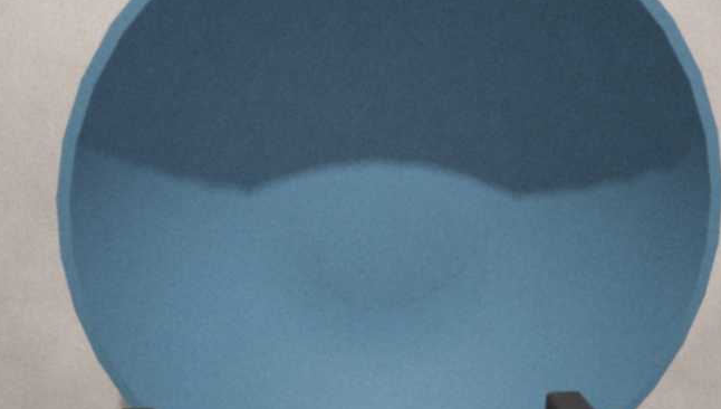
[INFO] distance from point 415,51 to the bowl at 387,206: 0.047 m
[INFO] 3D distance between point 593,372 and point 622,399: 0.010 m
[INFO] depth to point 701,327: 0.169 m
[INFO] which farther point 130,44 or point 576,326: point 576,326
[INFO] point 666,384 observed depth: 0.173 m
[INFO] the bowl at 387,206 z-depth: 0.153 m
